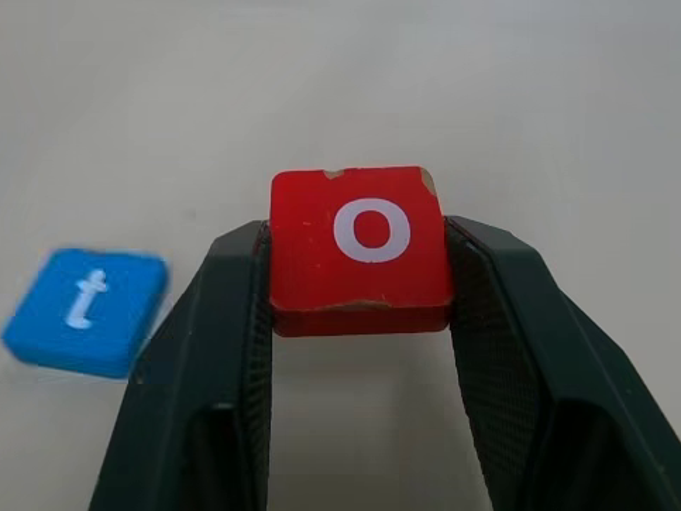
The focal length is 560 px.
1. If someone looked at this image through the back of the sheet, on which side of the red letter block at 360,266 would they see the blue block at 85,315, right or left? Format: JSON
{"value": "right"}
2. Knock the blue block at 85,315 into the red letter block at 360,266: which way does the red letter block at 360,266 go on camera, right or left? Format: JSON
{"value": "right"}
